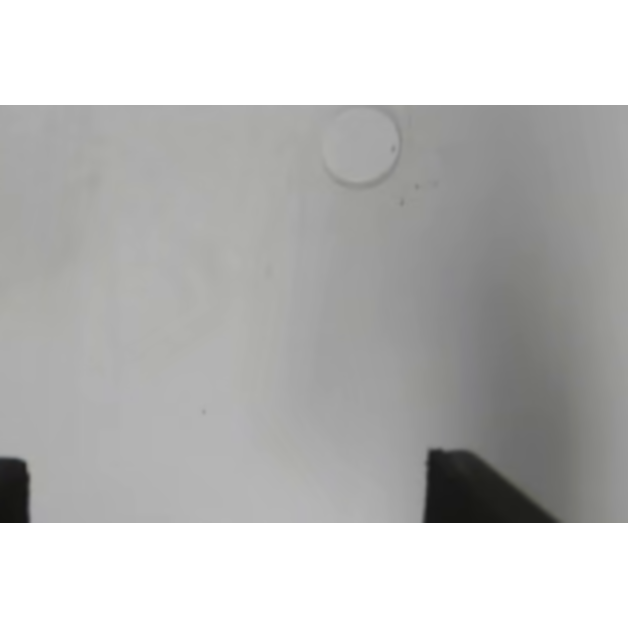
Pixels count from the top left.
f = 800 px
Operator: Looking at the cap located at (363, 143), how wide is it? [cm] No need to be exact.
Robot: around 4 cm
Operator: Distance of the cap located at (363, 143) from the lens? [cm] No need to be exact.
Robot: around 41 cm
